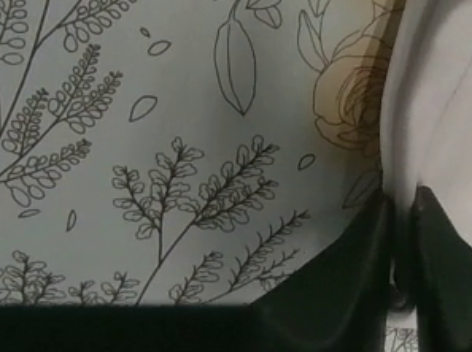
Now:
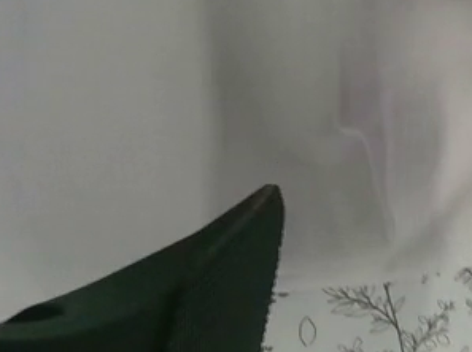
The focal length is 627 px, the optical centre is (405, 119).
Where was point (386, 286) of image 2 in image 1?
out of view
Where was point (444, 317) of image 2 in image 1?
out of view
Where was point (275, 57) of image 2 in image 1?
out of view
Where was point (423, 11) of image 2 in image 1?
out of view
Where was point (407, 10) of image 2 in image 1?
out of view
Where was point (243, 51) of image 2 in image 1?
out of view
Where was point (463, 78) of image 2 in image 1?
out of view
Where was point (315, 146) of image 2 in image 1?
out of view
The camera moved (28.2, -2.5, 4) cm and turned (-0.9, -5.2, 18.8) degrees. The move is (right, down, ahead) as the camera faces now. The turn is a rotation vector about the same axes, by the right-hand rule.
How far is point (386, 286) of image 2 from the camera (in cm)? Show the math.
Match in image 1: out of view, so can't triangulate
Depth by eye ≈ 21.0 cm
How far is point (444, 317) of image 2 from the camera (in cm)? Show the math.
Match in image 1: out of view, so can't triangulate
Depth by eye ≈ 22.1 cm
